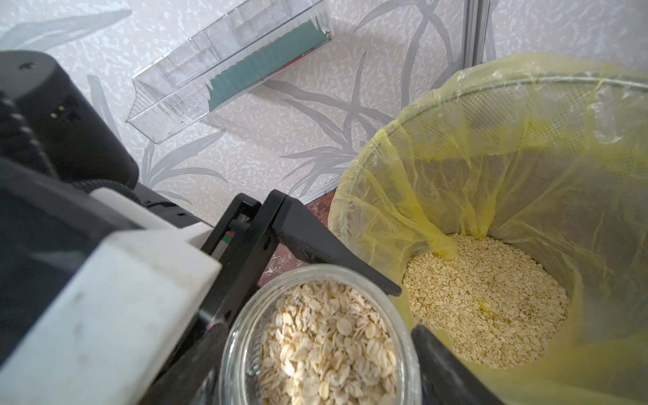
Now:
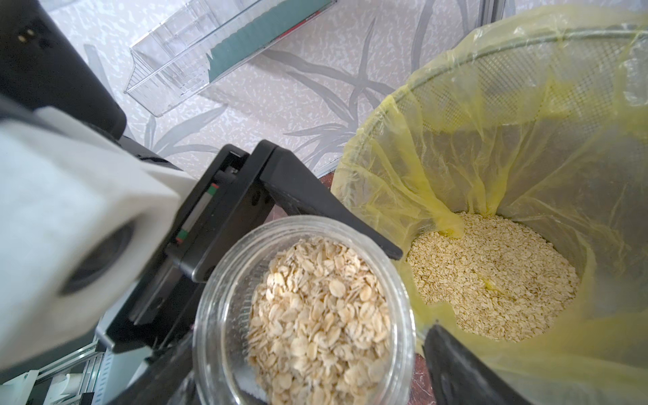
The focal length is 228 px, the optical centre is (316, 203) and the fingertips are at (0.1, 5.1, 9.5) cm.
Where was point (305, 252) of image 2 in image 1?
[312, 292]
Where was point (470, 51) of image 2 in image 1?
[454, 90]
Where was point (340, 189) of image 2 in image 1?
[337, 219]
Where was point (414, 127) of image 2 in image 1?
[406, 157]
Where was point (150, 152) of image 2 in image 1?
[158, 195]
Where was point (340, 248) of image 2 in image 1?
[344, 287]
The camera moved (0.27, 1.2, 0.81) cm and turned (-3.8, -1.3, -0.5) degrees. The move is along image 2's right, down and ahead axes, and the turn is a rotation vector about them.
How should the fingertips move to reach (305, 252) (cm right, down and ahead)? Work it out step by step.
Match in image 1: (312, 292)
Lens distortion: small, but non-square pixels can throw off triangulation
Depth by eye: about 10.8 cm
Right of the camera = (x - centre x) * depth / focal length = (305 - 316) * 10.8 / 228 = -0.5 cm
Down from the camera = (y - centre y) * depth / focal length = (252 - 203) * 10.8 / 228 = 2.3 cm
From the fingertips = (right, down, depth) - fingertips = (-0.5, 2.3, 10.8) - (0.1, 5.1, 9.5) = (-0.6, -2.8, 1.3) cm
Is that point where the fingertips would close? no
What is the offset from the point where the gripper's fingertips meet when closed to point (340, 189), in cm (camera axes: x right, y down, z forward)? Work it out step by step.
Match in image 1: (337, 219)
Lens distortion: small, but non-square pixels can throw off triangulation
Depth by eye: about 20.6 cm
Right of the camera = (x - centre x) * depth / focal length = (340 - 316) * 20.6 / 228 = 2.2 cm
Down from the camera = (y - centre y) * depth / focal length = (189 - 203) * 20.6 / 228 = -1.3 cm
From the fingertips = (right, down, depth) - fingertips = (2.2, -1.3, 20.6) - (0.1, 5.1, 9.5) = (2.1, -6.4, 11.1) cm
Is that point where the fingertips would close? no
